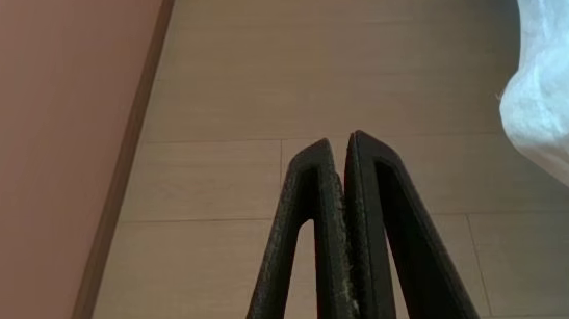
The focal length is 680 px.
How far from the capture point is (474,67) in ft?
4.51

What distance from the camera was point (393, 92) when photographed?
132.1 cm

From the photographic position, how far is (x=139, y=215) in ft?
3.62

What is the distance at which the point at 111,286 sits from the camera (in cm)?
99.9

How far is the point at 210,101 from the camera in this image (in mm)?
1331

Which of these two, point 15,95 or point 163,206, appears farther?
point 163,206

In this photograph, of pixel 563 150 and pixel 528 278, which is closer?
pixel 563 150

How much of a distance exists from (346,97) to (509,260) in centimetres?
46.9

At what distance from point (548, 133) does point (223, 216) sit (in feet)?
1.90

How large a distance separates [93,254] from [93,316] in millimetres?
92

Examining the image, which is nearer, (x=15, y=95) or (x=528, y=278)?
(x=15, y=95)

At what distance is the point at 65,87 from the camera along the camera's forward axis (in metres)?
0.93

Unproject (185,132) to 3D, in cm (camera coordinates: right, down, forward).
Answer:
(-18.2, -4.8, 126.0)

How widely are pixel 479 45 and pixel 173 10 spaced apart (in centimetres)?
69.3

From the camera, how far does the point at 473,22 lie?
1.50m

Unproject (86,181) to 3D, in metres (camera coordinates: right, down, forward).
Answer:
(-0.289, 0.033, 0.994)

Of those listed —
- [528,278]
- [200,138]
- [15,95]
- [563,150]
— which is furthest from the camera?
[200,138]

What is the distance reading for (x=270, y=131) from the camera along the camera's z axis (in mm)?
1250

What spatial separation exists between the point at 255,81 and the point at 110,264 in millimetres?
511

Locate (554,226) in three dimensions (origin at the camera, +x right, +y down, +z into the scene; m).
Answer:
(0.414, 0.103, 1.039)

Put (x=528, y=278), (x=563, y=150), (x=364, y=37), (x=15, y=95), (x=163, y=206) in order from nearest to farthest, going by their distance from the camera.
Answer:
(x=563, y=150), (x=15, y=95), (x=528, y=278), (x=163, y=206), (x=364, y=37)

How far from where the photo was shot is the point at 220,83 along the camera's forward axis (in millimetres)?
1373

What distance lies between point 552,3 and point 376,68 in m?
0.69
